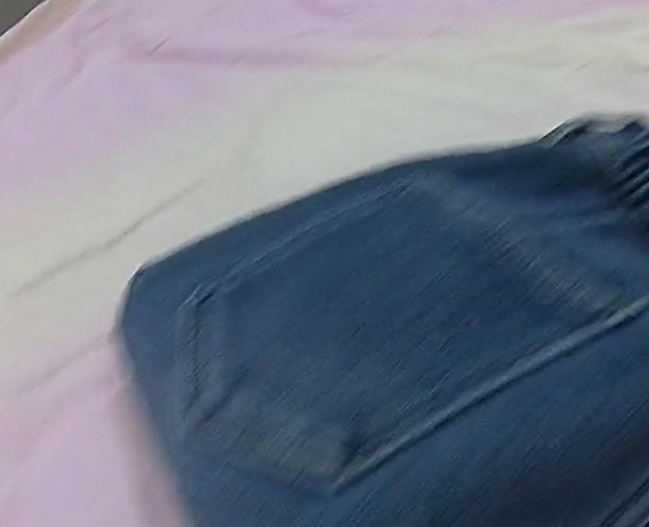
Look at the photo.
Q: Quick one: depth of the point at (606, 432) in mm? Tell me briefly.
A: Roughly 173 mm from the viewpoint.
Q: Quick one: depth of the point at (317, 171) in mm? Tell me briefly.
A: Roughly 461 mm from the viewpoint.
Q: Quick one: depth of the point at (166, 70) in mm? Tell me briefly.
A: Roughly 635 mm from the viewpoint.
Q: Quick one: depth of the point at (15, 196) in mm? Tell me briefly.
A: Roughly 533 mm from the viewpoint.
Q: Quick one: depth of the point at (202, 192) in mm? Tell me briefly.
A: Roughly 471 mm from the viewpoint.
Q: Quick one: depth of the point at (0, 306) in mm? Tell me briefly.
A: Roughly 422 mm from the viewpoint.
